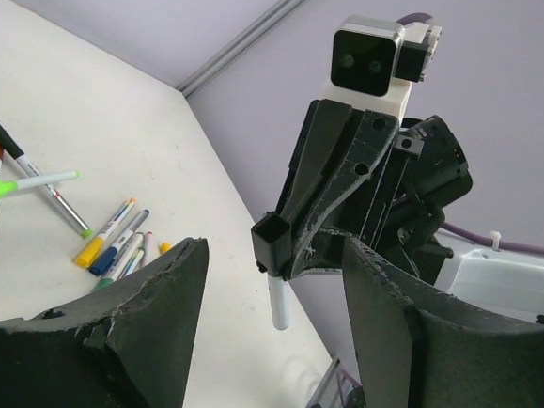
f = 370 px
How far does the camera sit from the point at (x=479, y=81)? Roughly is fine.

Around 0.69 m

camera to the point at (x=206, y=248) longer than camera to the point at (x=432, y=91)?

No

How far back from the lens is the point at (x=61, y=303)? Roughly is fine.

Around 0.32 m

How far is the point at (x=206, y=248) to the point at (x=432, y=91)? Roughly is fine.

Around 0.71 m

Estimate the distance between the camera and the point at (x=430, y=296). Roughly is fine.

Around 0.09 m

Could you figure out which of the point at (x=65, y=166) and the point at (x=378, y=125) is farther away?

The point at (x=65, y=166)

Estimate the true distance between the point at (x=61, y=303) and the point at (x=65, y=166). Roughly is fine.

Around 0.17 m

